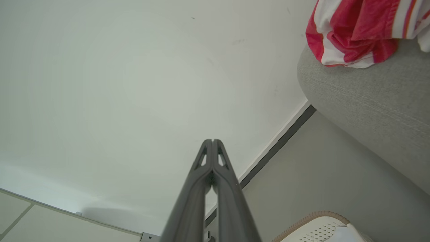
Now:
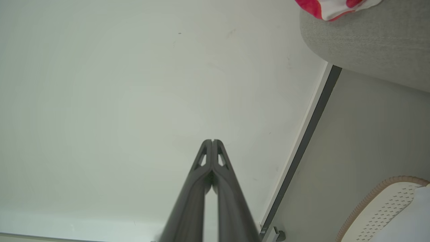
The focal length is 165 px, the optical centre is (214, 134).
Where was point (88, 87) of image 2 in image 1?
[75, 26]
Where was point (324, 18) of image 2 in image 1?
[323, 62]
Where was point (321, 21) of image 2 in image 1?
[319, 64]
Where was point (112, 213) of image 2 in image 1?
[46, 169]
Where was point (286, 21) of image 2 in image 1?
[287, 52]
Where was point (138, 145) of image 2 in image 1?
[105, 107]
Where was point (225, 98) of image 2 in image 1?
[210, 96]
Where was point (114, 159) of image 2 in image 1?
[72, 112]
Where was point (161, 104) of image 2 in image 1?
[146, 76]
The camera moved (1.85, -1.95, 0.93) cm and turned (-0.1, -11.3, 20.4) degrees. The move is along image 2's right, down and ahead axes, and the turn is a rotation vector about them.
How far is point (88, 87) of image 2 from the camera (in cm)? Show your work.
Same point in image 1: (75, 26)
Lens distortion: too large to triangulate
Depth by eye ≈ 57.2 cm
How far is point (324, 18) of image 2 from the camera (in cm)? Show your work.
Same point in image 1: (323, 62)
Lens distortion: too large to triangulate
Depth by eye ≈ 19.8 cm
